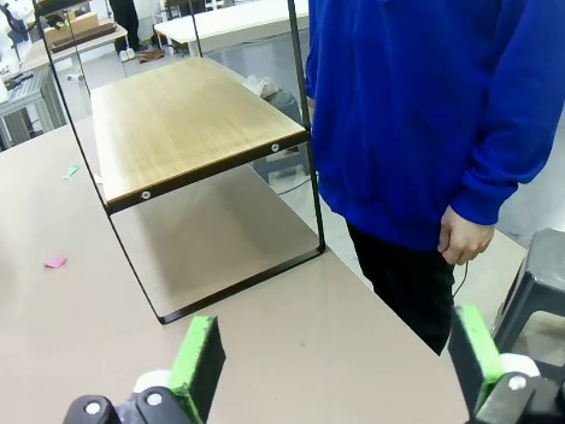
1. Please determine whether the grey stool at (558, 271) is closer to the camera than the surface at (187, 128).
no
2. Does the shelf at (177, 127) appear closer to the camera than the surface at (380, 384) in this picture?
no
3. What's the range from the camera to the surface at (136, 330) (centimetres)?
Roughly 45.3 centimetres.
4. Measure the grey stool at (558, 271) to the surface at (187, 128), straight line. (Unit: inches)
Roughly 39.3 inches in a straight line.
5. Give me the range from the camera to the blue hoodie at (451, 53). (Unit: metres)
Its depth is about 0.493 metres.
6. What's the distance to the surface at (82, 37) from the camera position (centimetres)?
About 204.3 centimetres.
